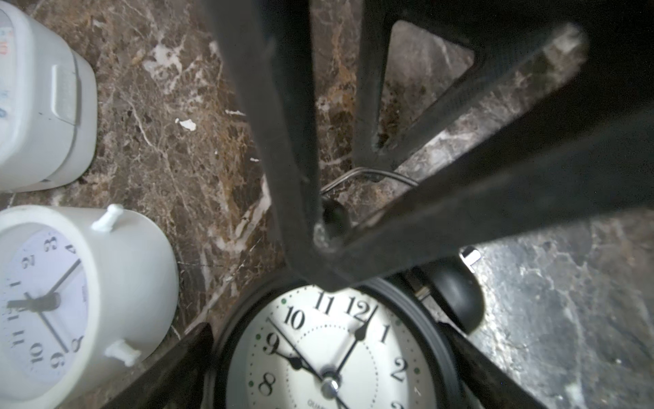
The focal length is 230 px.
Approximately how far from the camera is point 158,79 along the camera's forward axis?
0.146m

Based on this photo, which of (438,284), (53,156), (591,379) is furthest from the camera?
(53,156)

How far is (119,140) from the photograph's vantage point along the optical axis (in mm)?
145

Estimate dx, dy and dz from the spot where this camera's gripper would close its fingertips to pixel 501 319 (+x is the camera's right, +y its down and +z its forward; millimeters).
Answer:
(83, 0, 11)

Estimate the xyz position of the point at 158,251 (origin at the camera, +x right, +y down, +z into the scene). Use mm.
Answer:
(-89, 24, 124)

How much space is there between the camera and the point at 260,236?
0.414 ft

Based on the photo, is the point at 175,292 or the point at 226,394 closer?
the point at 226,394

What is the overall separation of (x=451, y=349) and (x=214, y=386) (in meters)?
0.082

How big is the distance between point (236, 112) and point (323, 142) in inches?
2.19

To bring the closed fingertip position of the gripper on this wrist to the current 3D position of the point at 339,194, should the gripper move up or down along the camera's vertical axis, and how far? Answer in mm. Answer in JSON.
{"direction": "up", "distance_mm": 55}

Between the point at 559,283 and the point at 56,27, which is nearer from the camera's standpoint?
the point at 559,283

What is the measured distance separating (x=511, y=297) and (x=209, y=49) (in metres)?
0.210

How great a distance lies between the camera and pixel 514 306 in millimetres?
106

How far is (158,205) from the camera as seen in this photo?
0.449ft

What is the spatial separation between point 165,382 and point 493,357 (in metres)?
0.131

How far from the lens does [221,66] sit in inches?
5.53

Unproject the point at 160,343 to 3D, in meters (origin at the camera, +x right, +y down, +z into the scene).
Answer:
(-0.092, 0.074, 0.129)

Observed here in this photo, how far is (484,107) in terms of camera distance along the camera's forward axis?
0.117 m

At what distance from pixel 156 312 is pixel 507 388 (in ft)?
0.484

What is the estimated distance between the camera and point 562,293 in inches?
4.10

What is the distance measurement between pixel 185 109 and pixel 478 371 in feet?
0.594

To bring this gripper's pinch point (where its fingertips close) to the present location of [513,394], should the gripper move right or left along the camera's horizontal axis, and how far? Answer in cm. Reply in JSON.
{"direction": "right", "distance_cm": 5.0}

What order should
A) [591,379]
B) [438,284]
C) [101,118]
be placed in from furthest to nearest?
[101,118] → [591,379] → [438,284]

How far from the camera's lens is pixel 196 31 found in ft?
0.477

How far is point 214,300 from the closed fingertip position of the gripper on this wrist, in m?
0.068

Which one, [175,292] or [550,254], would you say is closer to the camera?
[550,254]

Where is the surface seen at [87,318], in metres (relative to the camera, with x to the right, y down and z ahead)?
(-0.106, 0.048, 0.102)
